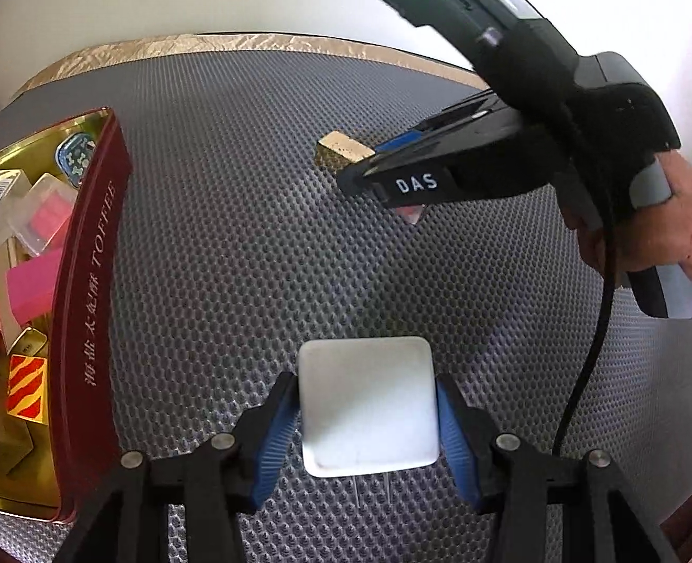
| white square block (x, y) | [368, 403] |
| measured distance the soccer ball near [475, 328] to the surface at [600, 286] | can't see any soccer ball |
